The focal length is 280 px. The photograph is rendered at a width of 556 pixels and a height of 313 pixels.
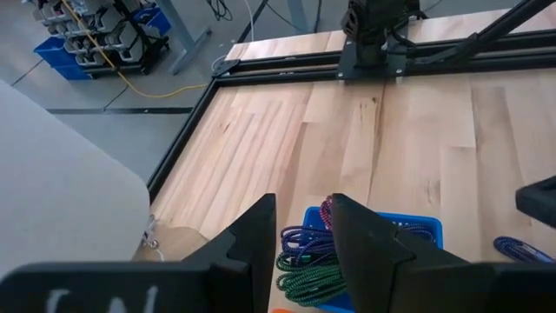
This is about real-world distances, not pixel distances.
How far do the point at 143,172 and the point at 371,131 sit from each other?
1.956 meters

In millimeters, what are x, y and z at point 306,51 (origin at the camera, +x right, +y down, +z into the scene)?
(62, -259, 675)

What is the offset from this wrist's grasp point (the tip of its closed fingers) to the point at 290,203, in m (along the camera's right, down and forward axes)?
(0.006, 0.049, 0.333)

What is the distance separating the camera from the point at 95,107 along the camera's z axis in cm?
292.9

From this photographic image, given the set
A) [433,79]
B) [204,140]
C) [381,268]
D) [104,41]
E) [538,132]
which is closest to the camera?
[381,268]

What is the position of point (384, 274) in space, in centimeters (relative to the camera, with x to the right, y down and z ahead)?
(2.4, 2.7, 6.5)

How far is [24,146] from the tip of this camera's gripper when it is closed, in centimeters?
20.8

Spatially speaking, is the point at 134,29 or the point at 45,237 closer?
the point at 45,237

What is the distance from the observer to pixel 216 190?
1.650 ft

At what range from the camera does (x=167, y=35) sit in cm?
324.8

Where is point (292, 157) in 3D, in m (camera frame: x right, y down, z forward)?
(0.021, -0.003, 0.497)

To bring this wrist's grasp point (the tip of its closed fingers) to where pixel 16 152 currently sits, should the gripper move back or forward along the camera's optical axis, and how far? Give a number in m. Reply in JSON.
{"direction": "forward", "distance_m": 0.077}

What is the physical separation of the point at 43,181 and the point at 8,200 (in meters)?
0.022

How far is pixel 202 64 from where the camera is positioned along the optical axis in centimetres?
276.2

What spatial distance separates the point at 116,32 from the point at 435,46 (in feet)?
10.093

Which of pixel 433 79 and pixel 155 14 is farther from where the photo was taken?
pixel 155 14

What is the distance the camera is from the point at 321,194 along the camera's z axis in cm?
43.6

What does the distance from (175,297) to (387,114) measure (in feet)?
1.663

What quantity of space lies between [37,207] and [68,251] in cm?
4.3

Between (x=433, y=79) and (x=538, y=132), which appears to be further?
(x=433, y=79)

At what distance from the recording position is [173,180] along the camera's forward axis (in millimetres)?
554

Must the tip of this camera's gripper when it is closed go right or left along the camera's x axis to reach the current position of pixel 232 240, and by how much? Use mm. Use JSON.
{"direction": "left", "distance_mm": 22}

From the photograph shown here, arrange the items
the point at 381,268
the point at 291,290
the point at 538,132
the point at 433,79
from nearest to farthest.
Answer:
the point at 381,268
the point at 291,290
the point at 538,132
the point at 433,79

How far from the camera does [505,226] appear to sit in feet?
1.091

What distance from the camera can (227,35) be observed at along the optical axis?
118.12 inches

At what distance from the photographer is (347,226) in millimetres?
88

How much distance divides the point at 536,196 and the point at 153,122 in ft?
8.490
